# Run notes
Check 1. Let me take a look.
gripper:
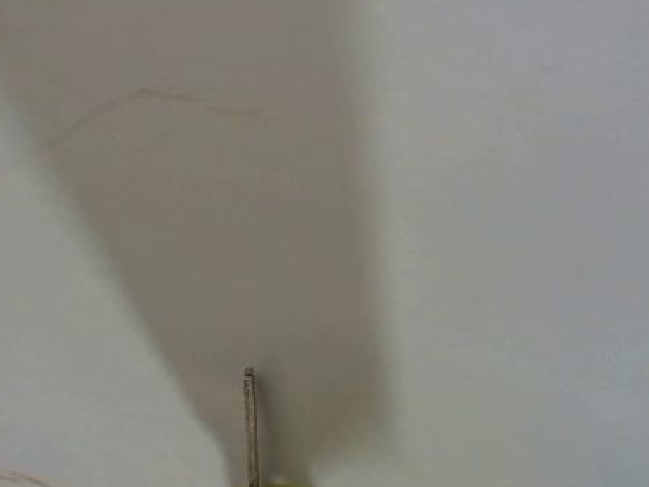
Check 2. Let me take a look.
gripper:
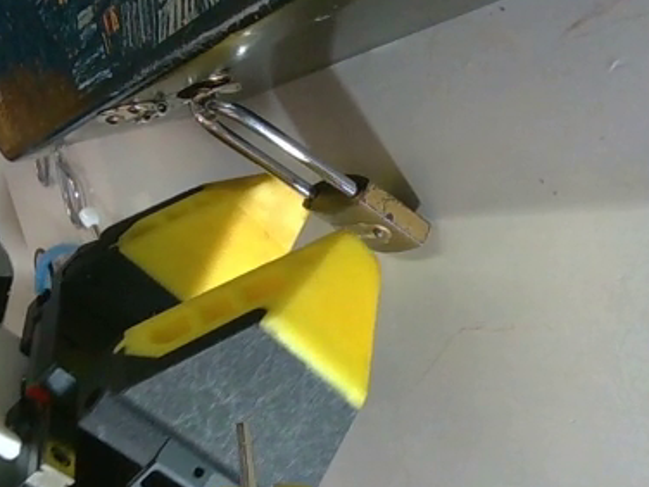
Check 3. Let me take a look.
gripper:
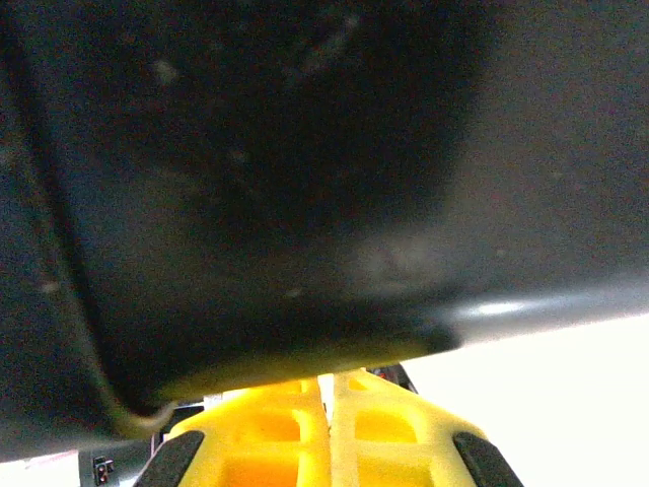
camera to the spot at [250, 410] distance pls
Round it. It's 3 inches away.
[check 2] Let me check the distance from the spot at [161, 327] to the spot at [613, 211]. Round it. About 4 inches, straight-line.
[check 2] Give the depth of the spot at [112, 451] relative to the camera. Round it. 6 inches from the camera.
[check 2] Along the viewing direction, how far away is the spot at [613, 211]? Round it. It's about 6 inches away.
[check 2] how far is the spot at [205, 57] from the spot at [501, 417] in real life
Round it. 5 inches or so.
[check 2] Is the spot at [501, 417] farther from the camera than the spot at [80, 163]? No
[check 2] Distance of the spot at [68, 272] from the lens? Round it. I'd say 8 inches.
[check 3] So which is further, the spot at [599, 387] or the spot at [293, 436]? The spot at [599, 387].
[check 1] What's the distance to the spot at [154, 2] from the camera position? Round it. Close to 4 inches.
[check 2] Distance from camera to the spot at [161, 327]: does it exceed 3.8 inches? Yes
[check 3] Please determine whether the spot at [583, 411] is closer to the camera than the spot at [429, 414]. No
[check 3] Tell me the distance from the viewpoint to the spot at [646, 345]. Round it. Its depth is about 4 inches.
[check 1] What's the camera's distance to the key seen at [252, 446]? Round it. About 4 inches.
